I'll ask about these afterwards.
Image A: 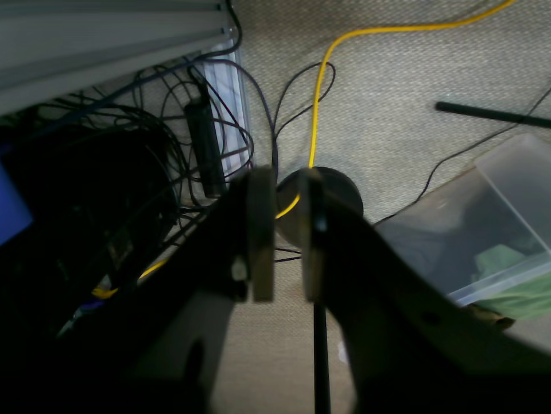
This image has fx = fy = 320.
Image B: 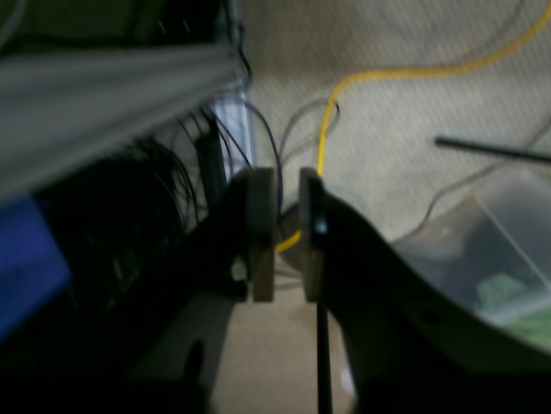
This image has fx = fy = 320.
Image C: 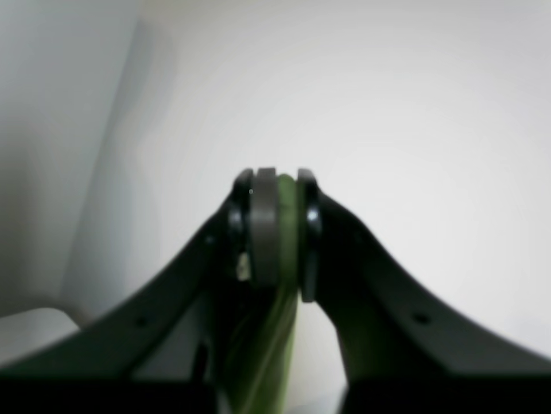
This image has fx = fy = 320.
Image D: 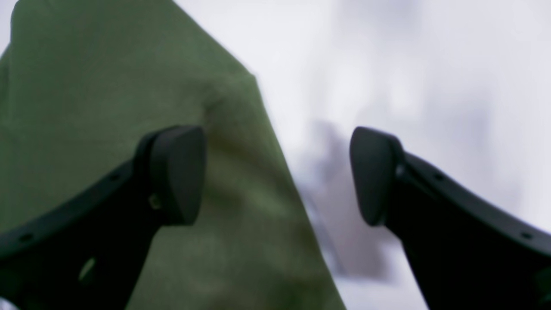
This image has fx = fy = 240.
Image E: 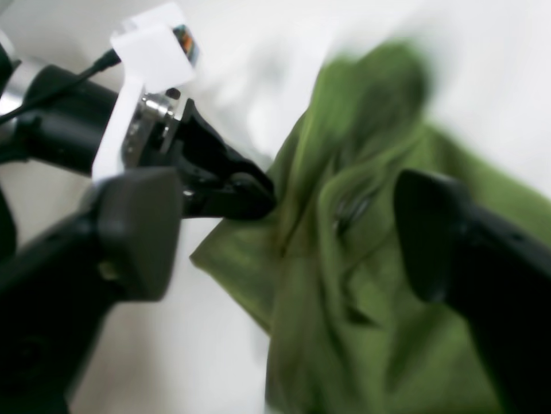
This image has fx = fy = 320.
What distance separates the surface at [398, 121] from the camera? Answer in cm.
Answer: 23.9 cm
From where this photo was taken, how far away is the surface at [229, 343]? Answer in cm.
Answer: 23.2 cm
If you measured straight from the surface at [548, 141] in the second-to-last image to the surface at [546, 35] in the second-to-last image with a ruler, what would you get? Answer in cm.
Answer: 6.7 cm
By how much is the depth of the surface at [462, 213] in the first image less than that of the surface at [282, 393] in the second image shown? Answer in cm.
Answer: 44.9 cm
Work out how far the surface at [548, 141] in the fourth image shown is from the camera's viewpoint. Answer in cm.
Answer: 13.7 cm
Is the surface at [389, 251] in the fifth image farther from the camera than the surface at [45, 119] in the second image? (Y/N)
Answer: Y
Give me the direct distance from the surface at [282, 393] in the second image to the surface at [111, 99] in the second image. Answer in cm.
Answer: 119.7 cm
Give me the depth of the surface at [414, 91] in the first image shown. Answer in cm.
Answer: 58.9 cm
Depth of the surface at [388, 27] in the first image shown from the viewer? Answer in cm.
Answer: 53.5 cm
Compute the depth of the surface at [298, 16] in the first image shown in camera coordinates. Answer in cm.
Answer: 53.9 cm
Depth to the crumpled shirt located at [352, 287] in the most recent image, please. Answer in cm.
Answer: 21.0 cm
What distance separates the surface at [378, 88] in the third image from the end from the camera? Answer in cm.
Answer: 55.5 cm
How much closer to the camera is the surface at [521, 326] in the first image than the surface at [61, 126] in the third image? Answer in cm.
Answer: 14.8 cm
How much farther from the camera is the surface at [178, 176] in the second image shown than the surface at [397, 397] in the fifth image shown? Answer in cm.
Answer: 52.5 cm
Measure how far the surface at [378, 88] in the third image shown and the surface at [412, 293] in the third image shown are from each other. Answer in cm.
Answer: 56.4 cm
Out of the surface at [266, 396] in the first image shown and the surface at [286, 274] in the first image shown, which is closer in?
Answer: The surface at [286, 274] in the first image shown
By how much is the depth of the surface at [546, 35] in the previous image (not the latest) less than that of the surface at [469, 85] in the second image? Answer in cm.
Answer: 42.7 cm
